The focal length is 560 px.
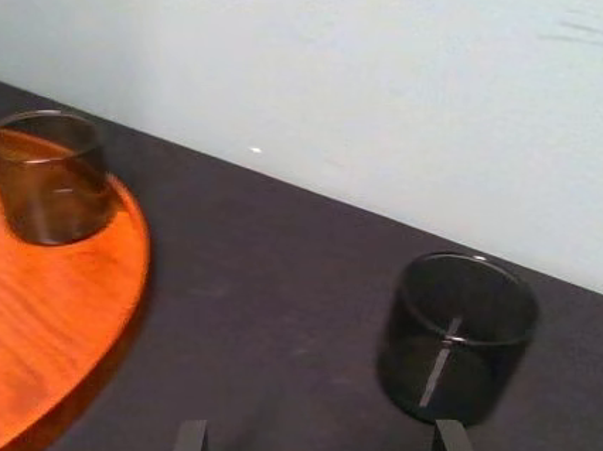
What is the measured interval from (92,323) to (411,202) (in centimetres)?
24.4

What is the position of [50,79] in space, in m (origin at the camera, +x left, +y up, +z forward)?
(0.238, 0.137, 0.537)

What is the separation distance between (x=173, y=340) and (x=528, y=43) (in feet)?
0.887

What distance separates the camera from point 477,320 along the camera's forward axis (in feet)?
0.962

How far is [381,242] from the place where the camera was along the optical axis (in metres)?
0.397

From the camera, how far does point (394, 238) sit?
40.5 centimetres

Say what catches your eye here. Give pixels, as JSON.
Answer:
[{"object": "glass", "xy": [457, 335]}]

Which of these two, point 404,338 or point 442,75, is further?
point 442,75

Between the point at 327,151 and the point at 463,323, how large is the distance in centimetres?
18.9

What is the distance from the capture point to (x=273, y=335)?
30.7 centimetres

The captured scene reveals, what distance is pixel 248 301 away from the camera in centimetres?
32.8

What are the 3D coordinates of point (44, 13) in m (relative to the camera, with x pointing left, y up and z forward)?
(0.226, 0.186, 0.502)

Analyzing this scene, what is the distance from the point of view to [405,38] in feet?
1.221

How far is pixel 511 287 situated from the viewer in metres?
0.278

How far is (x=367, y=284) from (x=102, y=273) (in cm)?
16.3

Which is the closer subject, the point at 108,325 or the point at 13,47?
the point at 108,325

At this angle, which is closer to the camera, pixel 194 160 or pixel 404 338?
pixel 404 338

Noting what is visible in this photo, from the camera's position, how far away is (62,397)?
236mm
